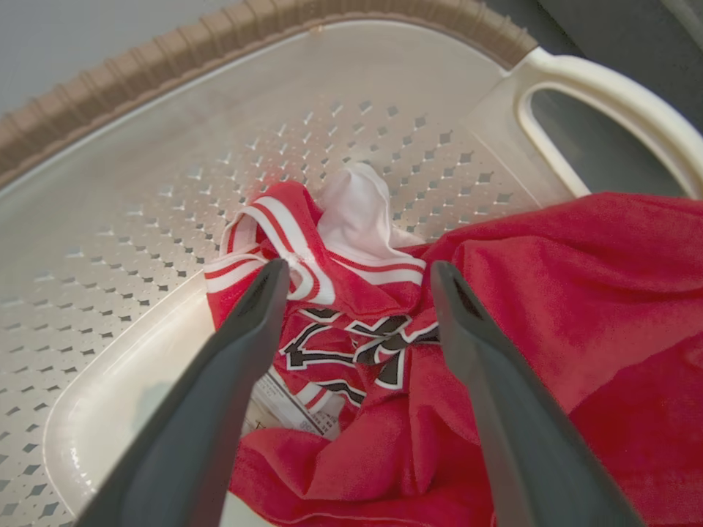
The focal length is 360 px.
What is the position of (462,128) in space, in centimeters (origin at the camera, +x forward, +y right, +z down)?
(14.3, 4.5, -5.4)

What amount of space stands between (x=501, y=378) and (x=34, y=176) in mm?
116

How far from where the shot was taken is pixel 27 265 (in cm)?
10.3

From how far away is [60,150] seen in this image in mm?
85

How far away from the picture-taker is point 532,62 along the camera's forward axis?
0.111 m

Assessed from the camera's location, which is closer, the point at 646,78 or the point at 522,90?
the point at 522,90

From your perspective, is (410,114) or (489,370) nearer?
(489,370)

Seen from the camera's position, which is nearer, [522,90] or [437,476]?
[522,90]

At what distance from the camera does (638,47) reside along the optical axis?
0.226 meters

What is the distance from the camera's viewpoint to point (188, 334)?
211 millimetres

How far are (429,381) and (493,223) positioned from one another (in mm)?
80

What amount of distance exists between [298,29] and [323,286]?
0.096 metres

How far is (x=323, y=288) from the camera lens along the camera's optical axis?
0.156 meters

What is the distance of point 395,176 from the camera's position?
0.186m

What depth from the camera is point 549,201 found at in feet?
0.466

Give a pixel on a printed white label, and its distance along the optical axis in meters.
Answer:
(287,418), 0.221 meters

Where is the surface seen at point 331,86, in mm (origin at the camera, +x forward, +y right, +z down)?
(128, -7, -64)

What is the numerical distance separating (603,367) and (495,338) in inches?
2.83
